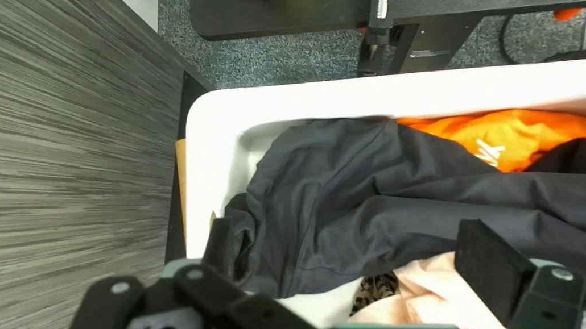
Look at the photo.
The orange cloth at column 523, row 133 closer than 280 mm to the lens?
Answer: No
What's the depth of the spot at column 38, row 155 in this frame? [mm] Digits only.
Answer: 496
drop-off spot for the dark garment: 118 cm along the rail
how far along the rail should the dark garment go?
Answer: it should go 118 cm along the rail.
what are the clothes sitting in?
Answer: a white bin
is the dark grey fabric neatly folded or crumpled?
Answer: it's crumpled and loosely piled up.
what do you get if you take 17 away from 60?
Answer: 43
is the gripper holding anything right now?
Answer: it doesn't look like it's holding anything, its fingers are wide apart.
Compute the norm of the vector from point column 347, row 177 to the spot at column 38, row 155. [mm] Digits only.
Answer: 380
